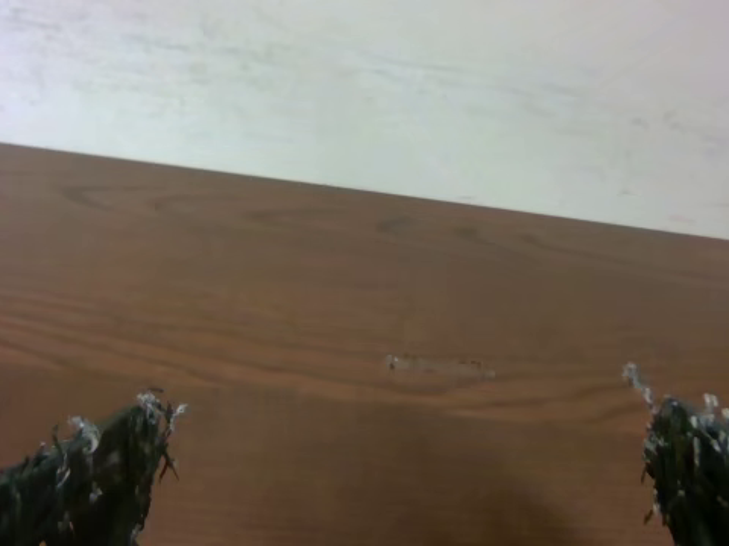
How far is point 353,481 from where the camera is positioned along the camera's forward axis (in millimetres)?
275

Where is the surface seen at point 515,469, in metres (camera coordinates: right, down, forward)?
(0.091, 0.118, 0.290)

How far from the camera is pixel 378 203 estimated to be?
0.59 metres

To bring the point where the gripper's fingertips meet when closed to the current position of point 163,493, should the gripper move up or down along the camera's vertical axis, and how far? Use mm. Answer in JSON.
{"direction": "down", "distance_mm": 80}

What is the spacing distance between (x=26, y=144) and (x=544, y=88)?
2.039 ft

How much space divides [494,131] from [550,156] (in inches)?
3.02

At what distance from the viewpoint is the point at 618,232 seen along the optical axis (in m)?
0.60

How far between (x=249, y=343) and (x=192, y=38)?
1.217ft

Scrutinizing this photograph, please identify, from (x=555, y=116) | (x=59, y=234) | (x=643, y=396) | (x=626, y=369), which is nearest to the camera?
(x=643, y=396)

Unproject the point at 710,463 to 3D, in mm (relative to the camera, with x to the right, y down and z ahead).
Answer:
(54, 30, 73)

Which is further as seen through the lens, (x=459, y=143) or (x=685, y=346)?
(x=459, y=143)

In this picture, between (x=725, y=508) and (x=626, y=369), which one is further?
(x=626, y=369)

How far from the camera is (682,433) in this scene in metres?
0.08

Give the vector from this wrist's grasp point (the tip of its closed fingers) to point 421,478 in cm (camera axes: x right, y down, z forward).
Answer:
(2.7, 8.3, 18.5)

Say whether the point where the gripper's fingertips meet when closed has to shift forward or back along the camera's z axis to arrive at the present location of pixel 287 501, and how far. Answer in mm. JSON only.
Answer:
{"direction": "forward", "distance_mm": 167}

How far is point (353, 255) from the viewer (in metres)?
0.48

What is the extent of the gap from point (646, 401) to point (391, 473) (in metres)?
0.21

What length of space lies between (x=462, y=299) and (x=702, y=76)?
385mm

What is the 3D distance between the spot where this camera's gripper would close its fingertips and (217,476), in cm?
20.9

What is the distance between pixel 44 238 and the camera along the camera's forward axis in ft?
1.48

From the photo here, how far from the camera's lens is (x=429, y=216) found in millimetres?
577

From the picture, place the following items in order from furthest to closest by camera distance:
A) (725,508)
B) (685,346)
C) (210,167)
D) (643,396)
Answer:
(210,167) > (685,346) > (643,396) > (725,508)

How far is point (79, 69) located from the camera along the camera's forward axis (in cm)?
56.9

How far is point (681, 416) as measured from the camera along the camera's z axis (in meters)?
0.08

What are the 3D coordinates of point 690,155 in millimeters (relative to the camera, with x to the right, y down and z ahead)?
(392, -142, 565)

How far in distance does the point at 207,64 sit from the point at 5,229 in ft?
0.86

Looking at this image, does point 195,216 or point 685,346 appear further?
point 195,216
